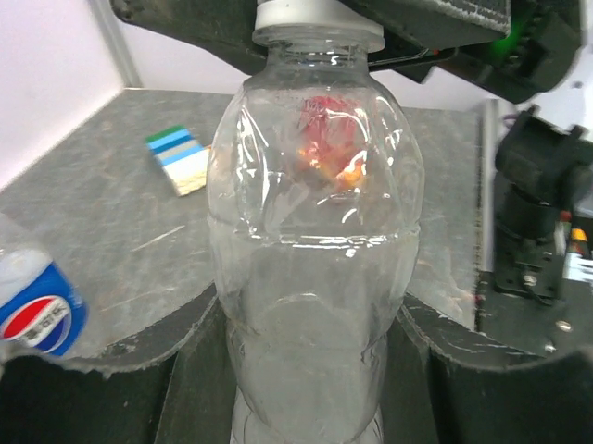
Ranking the spot at x=157, y=263 and the spot at x=271, y=412 by depth, the farther comes out as the spot at x=157, y=263.
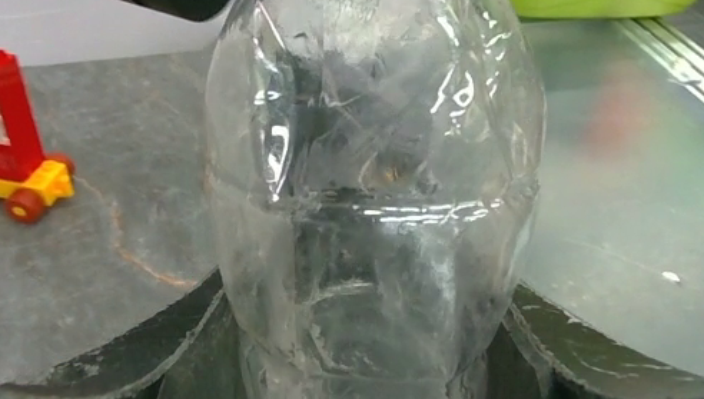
Ranking the spot at x=545, y=266 and the spot at x=334, y=95 by depth, the farther comes out as the spot at x=545, y=266.
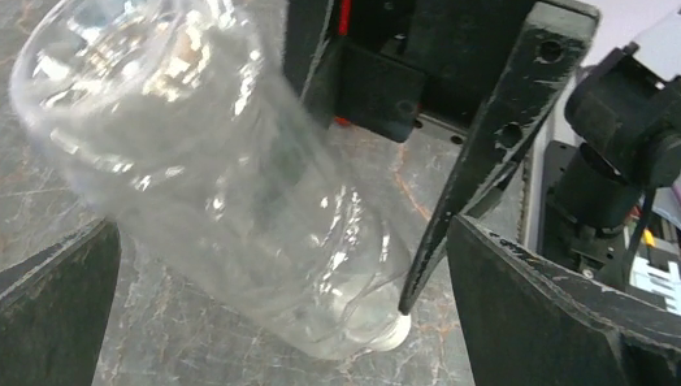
Ranking the spot at x=73, y=244 and the spot at x=330, y=72 by depth, the farther comes out as the spot at x=330, y=72.
